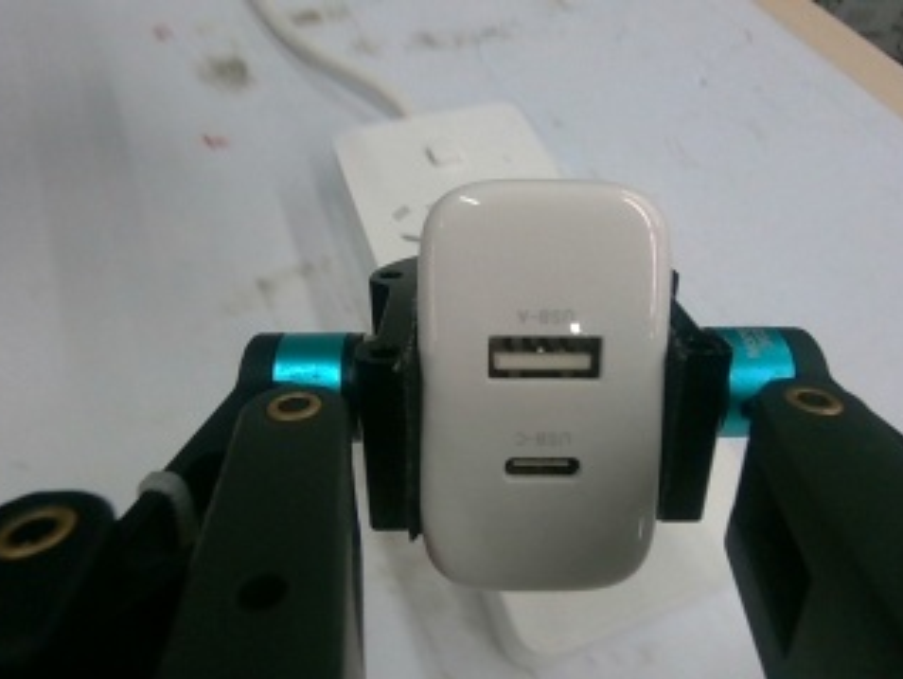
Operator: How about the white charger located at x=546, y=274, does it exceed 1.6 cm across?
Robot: yes
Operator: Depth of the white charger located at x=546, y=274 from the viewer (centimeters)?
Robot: The camera is 8.3 cm from the white charger located at x=546, y=274.
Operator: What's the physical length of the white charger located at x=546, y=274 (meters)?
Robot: Roughly 0.059 m at its longest.
